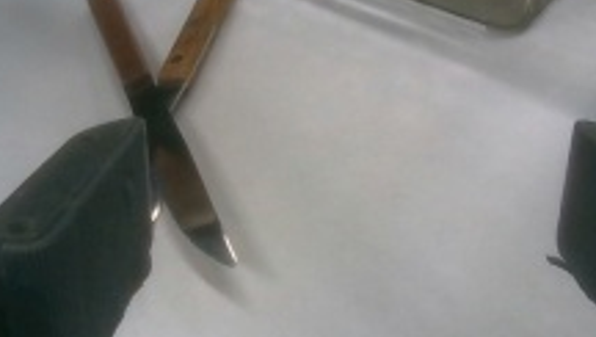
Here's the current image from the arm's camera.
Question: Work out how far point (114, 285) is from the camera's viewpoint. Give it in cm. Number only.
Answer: 8.1

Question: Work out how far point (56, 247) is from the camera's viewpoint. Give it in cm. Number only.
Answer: 6.5

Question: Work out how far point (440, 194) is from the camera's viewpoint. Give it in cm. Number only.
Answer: 20.1

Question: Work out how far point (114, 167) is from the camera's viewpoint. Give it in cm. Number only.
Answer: 8.0

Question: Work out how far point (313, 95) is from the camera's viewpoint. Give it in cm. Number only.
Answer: 24.3

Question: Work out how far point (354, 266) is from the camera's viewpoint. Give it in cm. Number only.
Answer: 19.1

